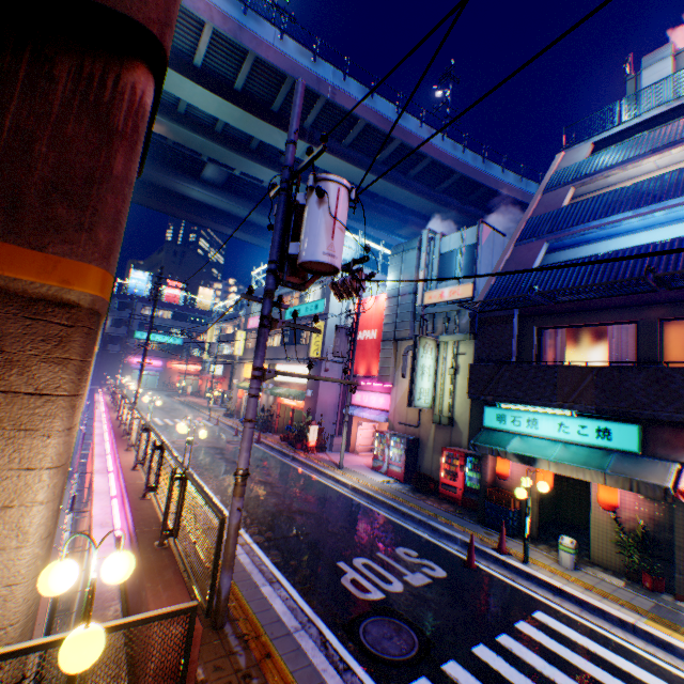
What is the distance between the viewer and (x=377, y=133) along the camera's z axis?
28.0 metres

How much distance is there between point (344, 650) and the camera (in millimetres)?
5637

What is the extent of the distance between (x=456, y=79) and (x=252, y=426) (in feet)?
128

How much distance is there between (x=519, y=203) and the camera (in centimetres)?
3522

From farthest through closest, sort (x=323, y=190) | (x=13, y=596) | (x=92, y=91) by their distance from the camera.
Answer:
1. (x=323, y=190)
2. (x=92, y=91)
3. (x=13, y=596)

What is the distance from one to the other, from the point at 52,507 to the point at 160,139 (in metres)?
37.0

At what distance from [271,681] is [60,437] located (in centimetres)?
424

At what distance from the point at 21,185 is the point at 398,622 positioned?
876 cm

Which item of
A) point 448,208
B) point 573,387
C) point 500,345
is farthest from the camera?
point 448,208

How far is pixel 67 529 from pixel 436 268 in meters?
17.1

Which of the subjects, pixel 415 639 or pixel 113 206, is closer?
pixel 113 206

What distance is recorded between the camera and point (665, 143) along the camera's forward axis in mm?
12102

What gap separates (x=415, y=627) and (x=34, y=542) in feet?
20.6

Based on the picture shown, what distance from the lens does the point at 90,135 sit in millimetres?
3994

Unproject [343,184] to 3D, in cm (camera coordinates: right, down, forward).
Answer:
(3, -282, 612)

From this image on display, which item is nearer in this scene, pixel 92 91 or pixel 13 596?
pixel 13 596

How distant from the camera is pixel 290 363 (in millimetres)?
26000

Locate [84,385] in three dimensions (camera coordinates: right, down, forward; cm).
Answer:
(-315, 53, 419)

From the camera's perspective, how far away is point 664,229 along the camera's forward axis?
10789mm

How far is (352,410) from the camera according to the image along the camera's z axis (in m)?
21.4

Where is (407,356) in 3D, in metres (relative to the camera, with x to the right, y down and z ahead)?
(3.56, 0.78, 18.50)

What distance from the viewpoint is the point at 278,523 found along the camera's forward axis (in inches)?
408

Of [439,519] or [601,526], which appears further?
[439,519]
